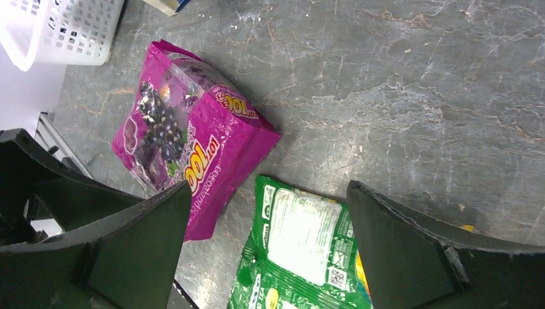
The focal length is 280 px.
Should you shift left or right to be lined up with the green bag at pixel x=299, y=273?
A. right
B. left
Answer:
A
gripper pushed 5 centimetres where it points... still short of the magenta bag at pixel x=195, y=138?
A. Yes
B. No
Answer:
A
How far do I shift left or right to line up with the magenta bag at pixel x=195, y=138?
A. left by 6 centimetres
B. right by 6 centimetres
Answer:
A
Give me the depth of the green bag at pixel x=299, y=273.
A. 20 centimetres
B. 9 centimetres
Answer:
A
